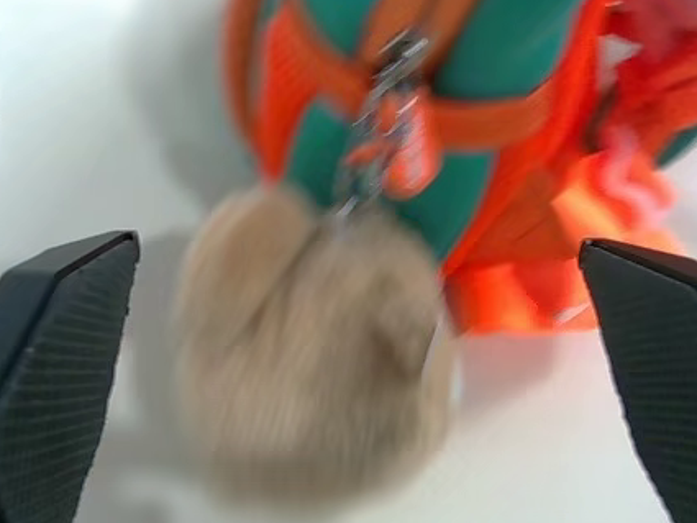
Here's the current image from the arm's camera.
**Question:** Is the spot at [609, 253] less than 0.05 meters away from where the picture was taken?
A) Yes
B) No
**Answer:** B)

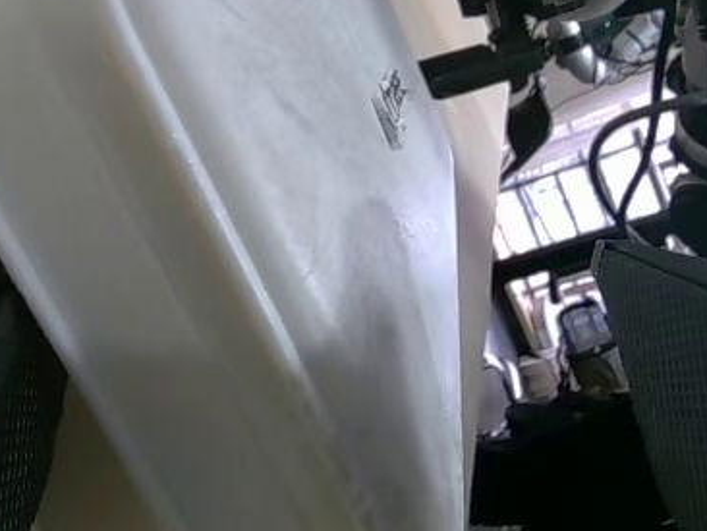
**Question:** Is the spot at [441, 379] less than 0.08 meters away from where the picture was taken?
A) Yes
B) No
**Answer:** B)

